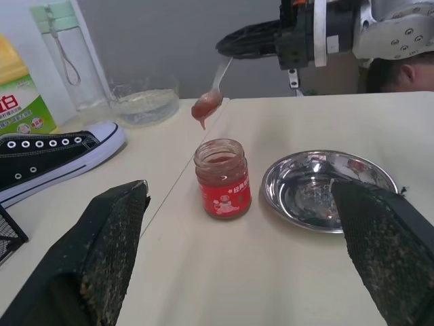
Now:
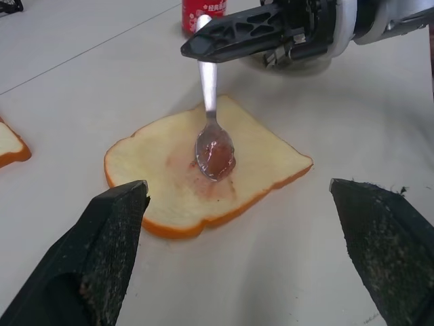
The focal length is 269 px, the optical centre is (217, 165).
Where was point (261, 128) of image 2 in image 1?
out of view
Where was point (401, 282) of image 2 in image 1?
on the gripper
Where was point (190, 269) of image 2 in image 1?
out of view
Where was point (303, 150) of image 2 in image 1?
out of view
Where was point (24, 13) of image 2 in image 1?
[31, 246]
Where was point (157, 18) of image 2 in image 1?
[174, 200]
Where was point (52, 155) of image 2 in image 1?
out of view
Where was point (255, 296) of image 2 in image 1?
out of view
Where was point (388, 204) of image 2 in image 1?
on the gripper
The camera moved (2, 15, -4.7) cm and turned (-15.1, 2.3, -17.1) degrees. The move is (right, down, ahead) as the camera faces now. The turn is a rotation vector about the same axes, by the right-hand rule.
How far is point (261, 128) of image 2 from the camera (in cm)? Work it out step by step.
In image 1: out of view, so can't triangulate
Depth by eye ≈ 22.9 cm
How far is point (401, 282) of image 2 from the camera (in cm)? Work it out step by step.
In image 1: it moves with the camera, so can't triangulate
Depth by eye ≈ 6.3 cm
